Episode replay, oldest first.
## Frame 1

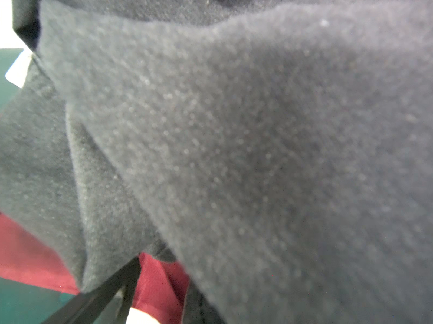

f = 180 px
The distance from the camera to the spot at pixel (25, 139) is 7.4 cm.
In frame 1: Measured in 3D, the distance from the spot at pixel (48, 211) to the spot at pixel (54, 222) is 0.5 cm.
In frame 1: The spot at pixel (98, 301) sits 7.4 cm from the camera.
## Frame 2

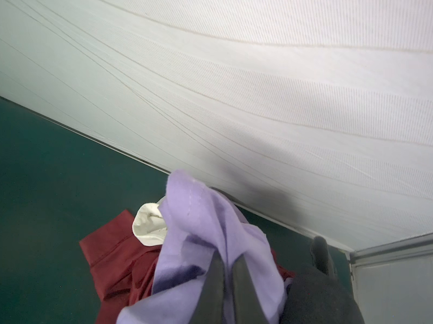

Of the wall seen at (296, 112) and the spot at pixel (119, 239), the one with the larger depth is the spot at pixel (119, 239).
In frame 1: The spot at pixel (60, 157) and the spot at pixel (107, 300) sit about 5.9 cm from each other.
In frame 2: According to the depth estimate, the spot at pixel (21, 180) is 39.9 cm from the camera.
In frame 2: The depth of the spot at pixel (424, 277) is 39.8 cm.
